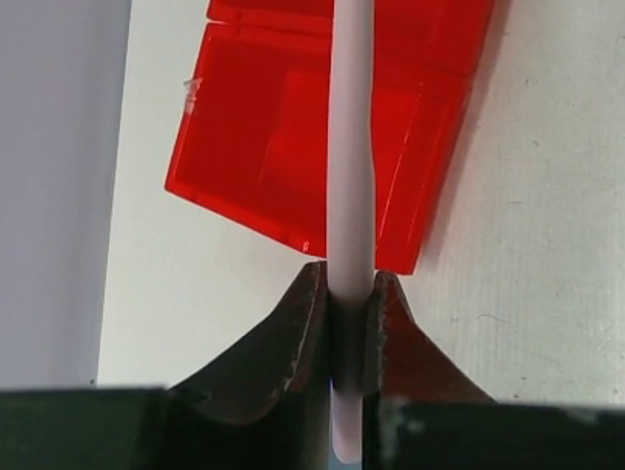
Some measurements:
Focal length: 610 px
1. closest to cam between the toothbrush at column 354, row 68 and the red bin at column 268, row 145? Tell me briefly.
The toothbrush, it seems.
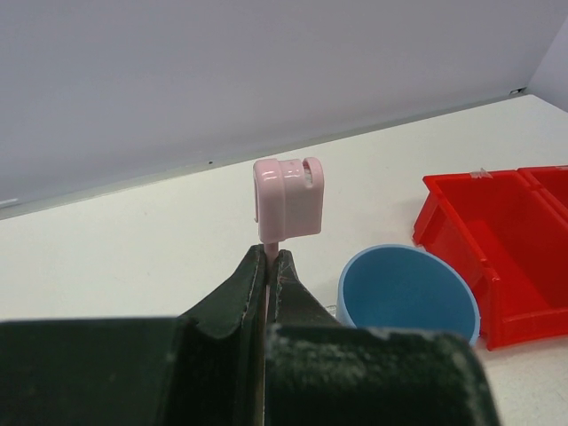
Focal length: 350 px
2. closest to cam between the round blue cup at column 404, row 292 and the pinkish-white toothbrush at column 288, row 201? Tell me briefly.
The pinkish-white toothbrush, it seems.
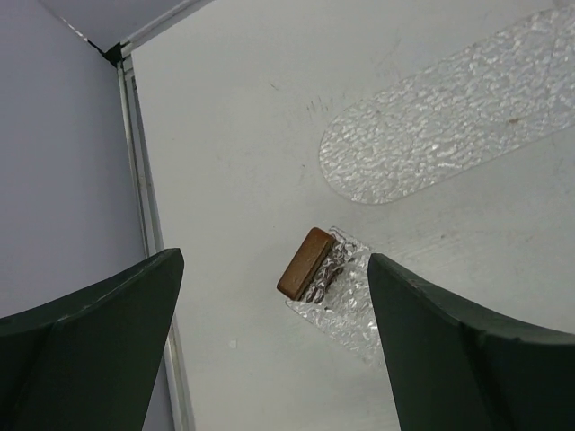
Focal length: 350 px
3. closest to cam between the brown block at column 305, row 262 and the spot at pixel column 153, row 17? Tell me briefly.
The brown block at column 305, row 262, it seems.
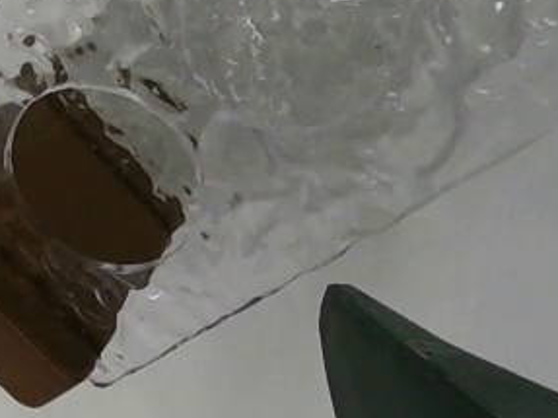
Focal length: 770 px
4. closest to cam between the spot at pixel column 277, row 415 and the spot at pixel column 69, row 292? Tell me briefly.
The spot at pixel column 69, row 292, it seems.
